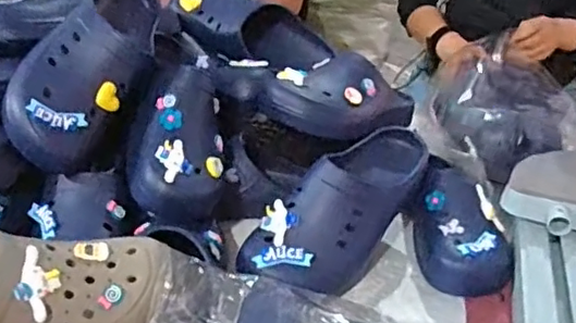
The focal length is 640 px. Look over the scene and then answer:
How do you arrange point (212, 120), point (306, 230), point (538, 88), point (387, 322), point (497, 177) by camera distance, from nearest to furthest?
point (387, 322), point (306, 230), point (212, 120), point (497, 177), point (538, 88)

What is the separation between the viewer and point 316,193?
2.424 feet

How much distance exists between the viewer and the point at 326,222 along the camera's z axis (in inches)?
28.53

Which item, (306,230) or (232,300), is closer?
(232,300)

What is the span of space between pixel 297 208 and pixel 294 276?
80 millimetres

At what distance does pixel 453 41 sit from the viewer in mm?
1272

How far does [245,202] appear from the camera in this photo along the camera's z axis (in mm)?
836

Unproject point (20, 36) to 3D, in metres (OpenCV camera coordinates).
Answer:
(-0.313, -0.146, 0.733)

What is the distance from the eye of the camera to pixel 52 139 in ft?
2.27

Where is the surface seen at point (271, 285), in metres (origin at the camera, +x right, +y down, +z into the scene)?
(-0.015, 0.114, 0.592)

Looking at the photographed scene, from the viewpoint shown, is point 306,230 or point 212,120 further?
point 212,120

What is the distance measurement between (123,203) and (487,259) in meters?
0.42

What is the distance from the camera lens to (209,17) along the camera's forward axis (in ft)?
3.18

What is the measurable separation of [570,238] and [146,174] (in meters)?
0.50

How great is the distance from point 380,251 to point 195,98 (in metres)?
0.31

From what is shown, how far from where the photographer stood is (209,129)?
0.78m

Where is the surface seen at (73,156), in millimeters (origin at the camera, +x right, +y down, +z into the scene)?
(-242, -6, 713)

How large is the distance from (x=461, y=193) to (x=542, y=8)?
2.411ft

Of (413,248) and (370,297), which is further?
(413,248)

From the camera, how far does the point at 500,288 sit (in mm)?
791

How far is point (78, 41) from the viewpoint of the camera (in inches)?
28.72

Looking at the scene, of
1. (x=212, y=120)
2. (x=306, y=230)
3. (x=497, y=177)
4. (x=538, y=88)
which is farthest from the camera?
(x=538, y=88)

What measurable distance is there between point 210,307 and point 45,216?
0.24m
